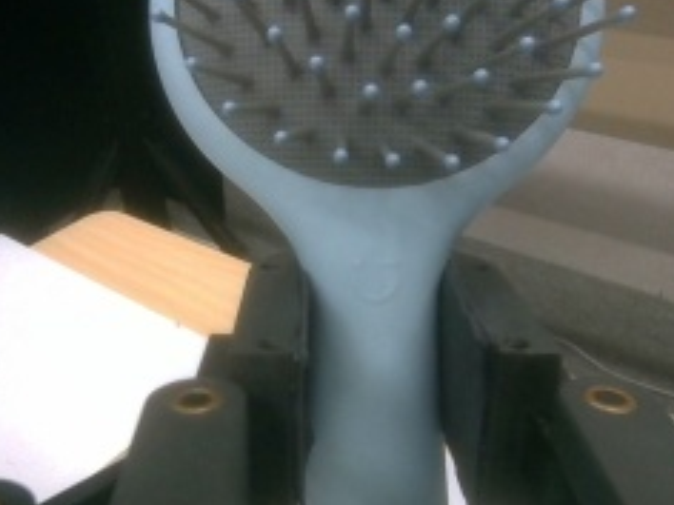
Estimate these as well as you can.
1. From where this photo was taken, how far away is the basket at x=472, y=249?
No basket visible
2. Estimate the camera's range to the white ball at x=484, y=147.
Not in this picture
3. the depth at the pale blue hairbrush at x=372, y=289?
Around 3.6 in
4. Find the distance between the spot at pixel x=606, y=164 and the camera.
Around 80.3 in
